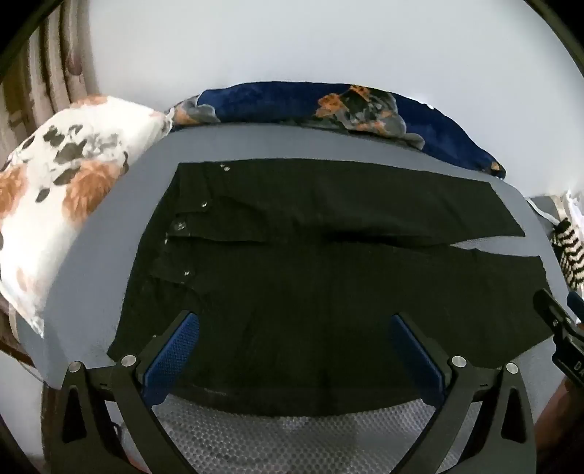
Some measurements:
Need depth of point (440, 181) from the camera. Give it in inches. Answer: 15.8
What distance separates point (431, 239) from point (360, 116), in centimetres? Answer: 33.7
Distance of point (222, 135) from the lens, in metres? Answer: 0.537
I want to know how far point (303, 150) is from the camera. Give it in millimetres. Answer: 496
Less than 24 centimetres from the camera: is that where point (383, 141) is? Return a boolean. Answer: False
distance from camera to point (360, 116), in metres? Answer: 0.459
